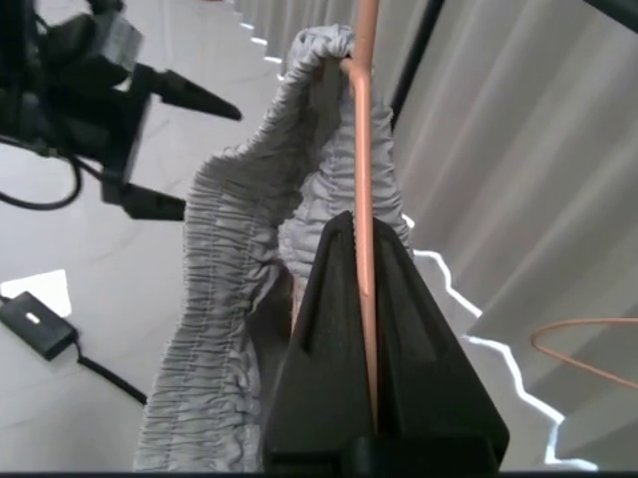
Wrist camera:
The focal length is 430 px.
farther one between the point at (500, 336) and the point at (608, 235): The point at (500, 336).
nearer the camera, the point at (8, 336) or the point at (493, 292): The point at (8, 336).
the point at (449, 19) distance from lens: 1.3 meters.
the point at (469, 133) camera range: 1.3 meters.
